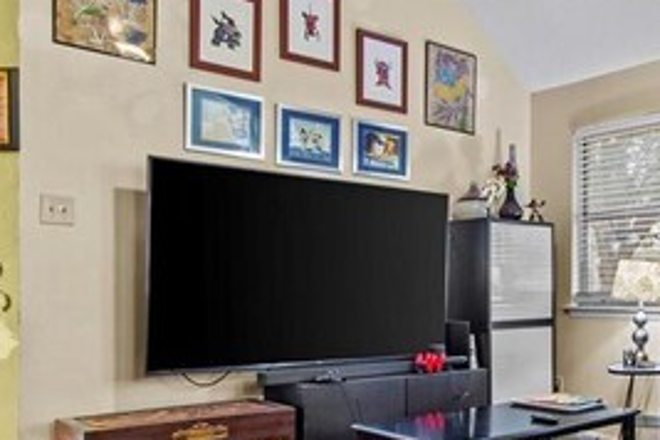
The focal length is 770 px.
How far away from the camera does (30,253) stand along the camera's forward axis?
3.54m

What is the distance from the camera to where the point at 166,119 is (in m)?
3.92

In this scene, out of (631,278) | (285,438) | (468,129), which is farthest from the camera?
(468,129)

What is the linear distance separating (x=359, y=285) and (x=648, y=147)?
2027 millimetres

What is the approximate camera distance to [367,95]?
178 inches

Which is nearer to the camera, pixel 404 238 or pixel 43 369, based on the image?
pixel 43 369

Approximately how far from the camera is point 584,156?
4965 mm

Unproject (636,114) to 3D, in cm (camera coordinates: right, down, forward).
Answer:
(191, -66, 458)

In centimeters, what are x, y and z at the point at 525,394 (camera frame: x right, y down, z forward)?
(123, 111, 470)

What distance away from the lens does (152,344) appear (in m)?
3.55

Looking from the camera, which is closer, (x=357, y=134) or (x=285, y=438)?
(x=285, y=438)

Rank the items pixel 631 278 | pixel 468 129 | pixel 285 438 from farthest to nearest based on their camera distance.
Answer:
1. pixel 468 129
2. pixel 631 278
3. pixel 285 438

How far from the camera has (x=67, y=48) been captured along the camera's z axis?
3703 millimetres

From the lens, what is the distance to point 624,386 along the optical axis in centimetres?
451

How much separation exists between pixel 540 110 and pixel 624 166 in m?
0.80

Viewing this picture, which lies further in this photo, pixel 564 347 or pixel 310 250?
pixel 564 347

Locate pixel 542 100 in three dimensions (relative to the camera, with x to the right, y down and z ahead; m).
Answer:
(1.48, -0.83, 5.23)

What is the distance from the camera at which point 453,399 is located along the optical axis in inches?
166

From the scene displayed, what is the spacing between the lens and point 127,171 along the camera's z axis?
3787 mm

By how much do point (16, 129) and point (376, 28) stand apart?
6.51ft

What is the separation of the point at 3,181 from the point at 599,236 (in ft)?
10.9

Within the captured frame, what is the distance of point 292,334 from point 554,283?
79.5 inches

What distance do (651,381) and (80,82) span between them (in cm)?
341
